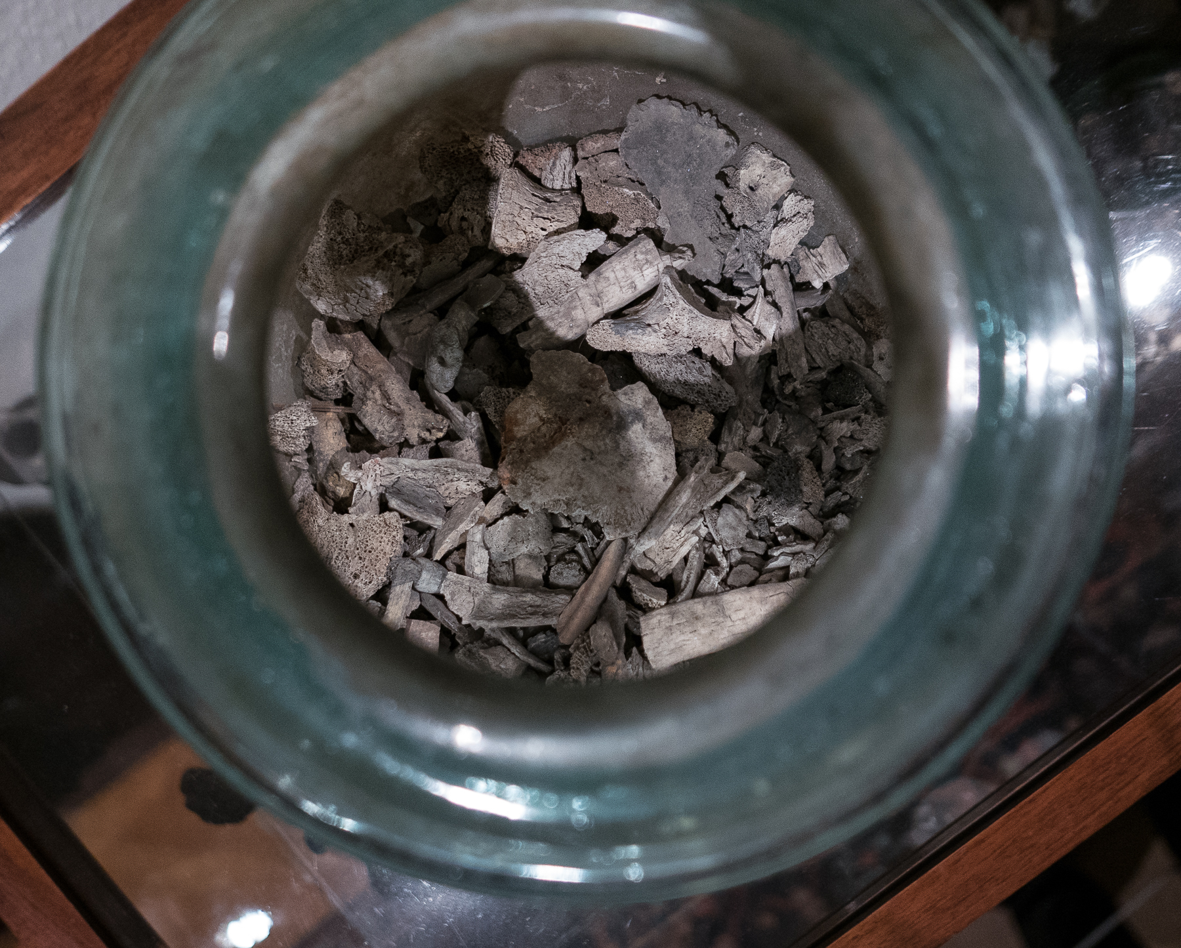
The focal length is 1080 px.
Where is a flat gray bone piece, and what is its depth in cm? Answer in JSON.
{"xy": [587, 445], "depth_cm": 24.5}
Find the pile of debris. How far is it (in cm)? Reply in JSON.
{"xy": [582, 399], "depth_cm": 24.7}
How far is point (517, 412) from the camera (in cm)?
24.5
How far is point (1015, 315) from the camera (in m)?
0.176
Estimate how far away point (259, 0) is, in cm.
17.8
